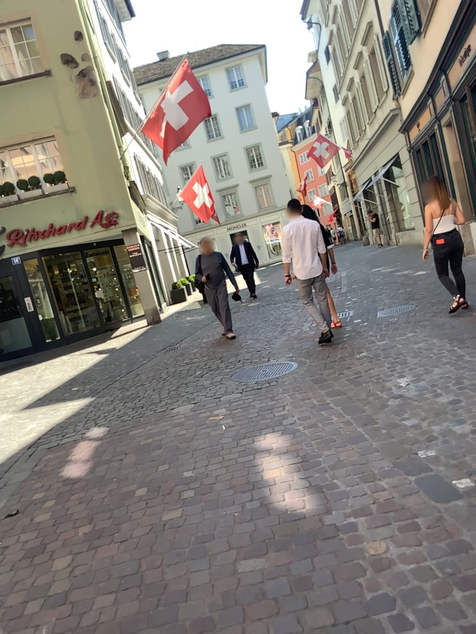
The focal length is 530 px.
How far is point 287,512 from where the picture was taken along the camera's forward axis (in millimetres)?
2611

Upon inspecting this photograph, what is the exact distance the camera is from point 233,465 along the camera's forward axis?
131 inches

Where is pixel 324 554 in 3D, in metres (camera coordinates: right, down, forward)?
(0.36, 1.00, 2.20)

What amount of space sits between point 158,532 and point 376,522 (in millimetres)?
1100

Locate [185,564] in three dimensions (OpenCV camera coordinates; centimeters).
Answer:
(-24, 112, 235)

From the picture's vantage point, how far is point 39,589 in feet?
8.03

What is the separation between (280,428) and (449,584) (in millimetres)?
1986

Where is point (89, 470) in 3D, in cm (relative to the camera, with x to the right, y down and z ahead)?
(-110, 115, 388)

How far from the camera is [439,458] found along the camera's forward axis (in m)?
2.83

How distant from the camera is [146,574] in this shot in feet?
7.70

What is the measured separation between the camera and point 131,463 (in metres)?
3.81

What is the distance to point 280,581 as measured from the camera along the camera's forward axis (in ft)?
6.86

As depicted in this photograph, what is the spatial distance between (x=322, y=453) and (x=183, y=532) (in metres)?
1.01

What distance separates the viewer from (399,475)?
274cm

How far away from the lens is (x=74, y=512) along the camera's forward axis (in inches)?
126
